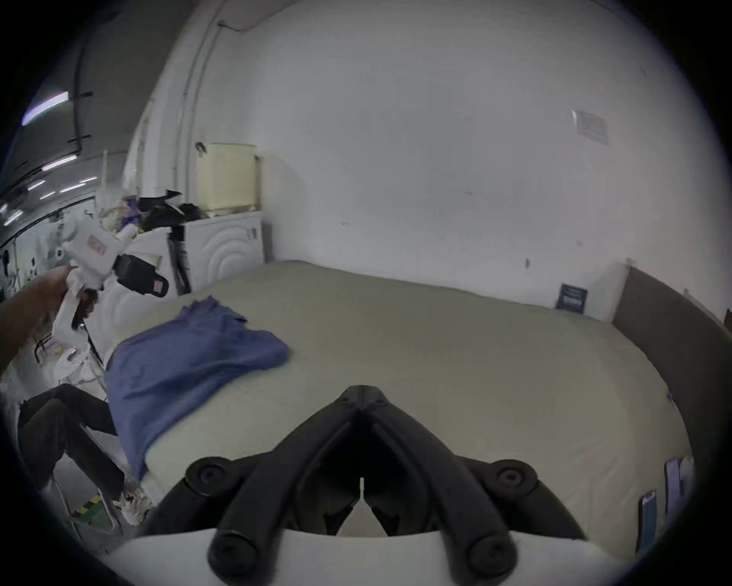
### What's the range from the camera to the shirt at (185, 356), in cm?
41.7 centimetres

### What's the camera depth reading for pixel (309, 124), in cm?
105.8 centimetres

### How far is pixel (271, 378) from the shirt at (185, 356), in cm?
25.8 centimetres

### Say the depth of pixel (271, 378). [cm]
42.5 centimetres

### pixel (367, 239) vs pixel (218, 379), which is further away
Pixel (367, 239)

### What's the camera's distance to pixel (213, 208), in cm?
105.4 centimetres

### Pixel (308, 137) — depth, in cm?
109.4 centimetres

### Camera-to-pixel (340, 174) range, in cm?
109.9 centimetres

